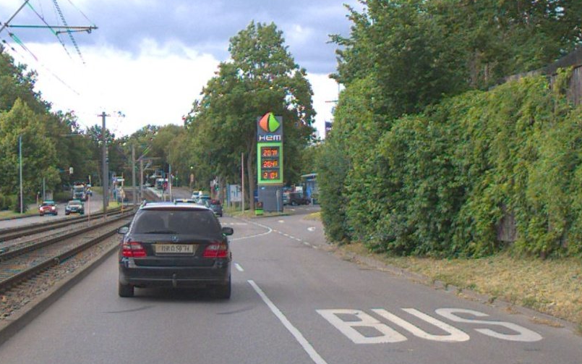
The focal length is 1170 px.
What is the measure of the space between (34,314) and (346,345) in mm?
4363

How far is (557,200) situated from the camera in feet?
56.6

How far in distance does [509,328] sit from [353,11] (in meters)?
17.5

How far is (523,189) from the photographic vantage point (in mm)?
21623

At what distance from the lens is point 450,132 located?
26198mm

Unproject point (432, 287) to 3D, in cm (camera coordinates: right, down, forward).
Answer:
(251, 180, 2097)

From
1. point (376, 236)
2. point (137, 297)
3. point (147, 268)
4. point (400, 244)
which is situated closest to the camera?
point (147, 268)

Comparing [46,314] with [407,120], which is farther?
[407,120]

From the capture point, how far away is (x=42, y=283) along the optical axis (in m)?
20.4

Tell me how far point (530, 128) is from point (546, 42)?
19.3 feet

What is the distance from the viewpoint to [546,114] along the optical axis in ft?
67.0

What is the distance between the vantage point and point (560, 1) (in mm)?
27492

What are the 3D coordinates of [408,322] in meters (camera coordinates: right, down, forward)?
(1.49, 1.71, 15.04)

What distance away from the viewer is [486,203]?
23.8m

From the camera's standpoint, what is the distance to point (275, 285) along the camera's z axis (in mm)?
21781

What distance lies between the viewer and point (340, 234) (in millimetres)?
36691

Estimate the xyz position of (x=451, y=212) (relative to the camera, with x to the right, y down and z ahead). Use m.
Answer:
(3.48, 0.64, 25.70)

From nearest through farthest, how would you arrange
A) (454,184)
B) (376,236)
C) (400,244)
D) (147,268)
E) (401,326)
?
1. (401,326)
2. (147,268)
3. (454,184)
4. (400,244)
5. (376,236)

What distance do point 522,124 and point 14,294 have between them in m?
9.56

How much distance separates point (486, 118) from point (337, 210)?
13231 millimetres

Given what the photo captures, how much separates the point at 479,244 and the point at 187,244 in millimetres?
9271

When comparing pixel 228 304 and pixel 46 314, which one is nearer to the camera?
pixel 46 314
